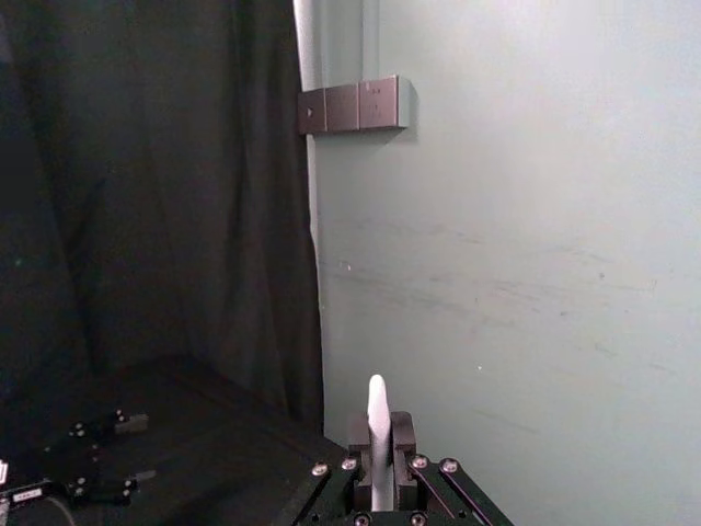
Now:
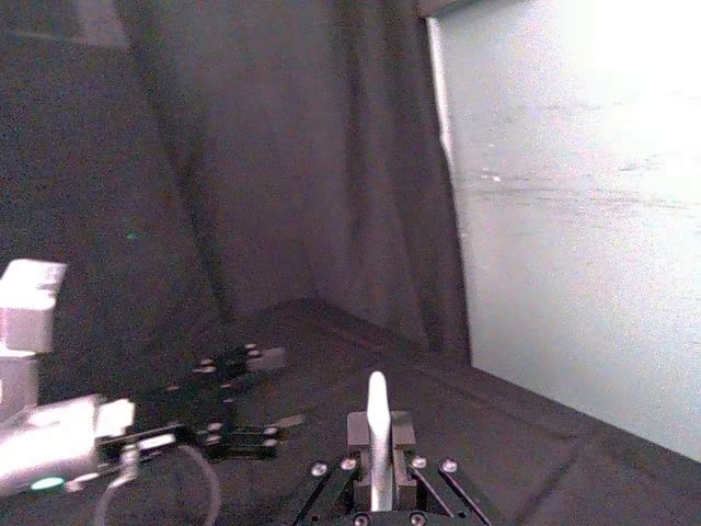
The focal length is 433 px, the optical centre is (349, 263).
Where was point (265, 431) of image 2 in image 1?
[125, 483]
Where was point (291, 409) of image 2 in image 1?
[149, 464]
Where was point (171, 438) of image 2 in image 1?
[39, 492]
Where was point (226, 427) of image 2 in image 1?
[91, 481]
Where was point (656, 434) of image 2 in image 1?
hidden
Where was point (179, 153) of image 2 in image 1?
[69, 220]
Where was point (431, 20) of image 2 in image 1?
[309, 137]
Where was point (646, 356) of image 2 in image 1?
[444, 418]
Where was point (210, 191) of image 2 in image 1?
[96, 255]
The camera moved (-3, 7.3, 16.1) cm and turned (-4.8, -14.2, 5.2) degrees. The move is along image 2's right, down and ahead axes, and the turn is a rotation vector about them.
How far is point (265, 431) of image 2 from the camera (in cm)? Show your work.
Match in image 1: (125, 483)
Lens distortion: small
Corrected for the turn = (125, 483) rotated by (4.8, 14.2, -5.2) degrees = (269, 436)
Shift in y = 436 - 431 = 5 px, too small to triangulate
Depth ≈ 32.6 cm
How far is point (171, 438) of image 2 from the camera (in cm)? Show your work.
Match in image 1: (39, 492)
Lens distortion: small
Corrected for the turn = (39, 492) rotated by (4.8, 14.2, -5.2) degrees = (203, 442)
Shift in x = 203 - 171 = 32 px
Pixels from centre = 203 - 349 = -146 px
Depth = (focal length · move right - pixels from centre · move ahead) / shift = (433 · (-3) - (-146) · 16.1) / 32 = (-1299 - (-2350.6)) / 32 = 1051.6 / 32 = 32.9 cm
